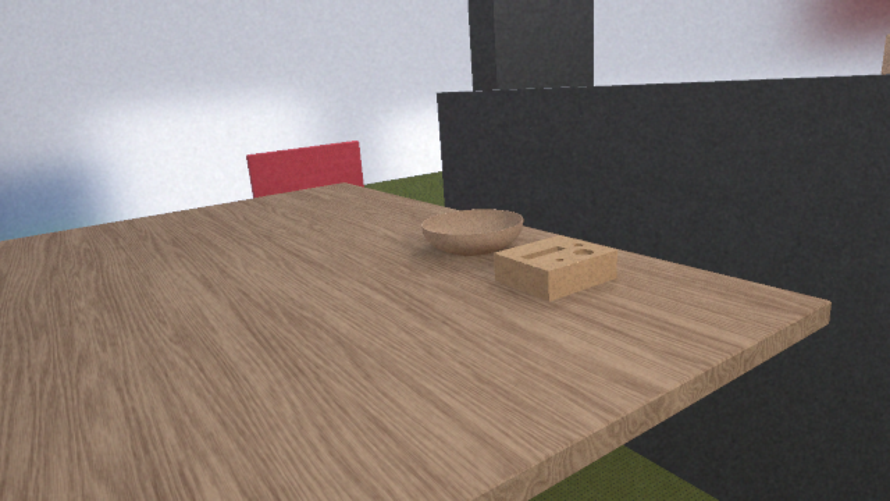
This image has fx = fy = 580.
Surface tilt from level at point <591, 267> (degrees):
90
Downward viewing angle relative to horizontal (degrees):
16
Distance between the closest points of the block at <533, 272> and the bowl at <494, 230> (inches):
2.6
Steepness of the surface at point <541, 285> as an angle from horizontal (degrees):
90
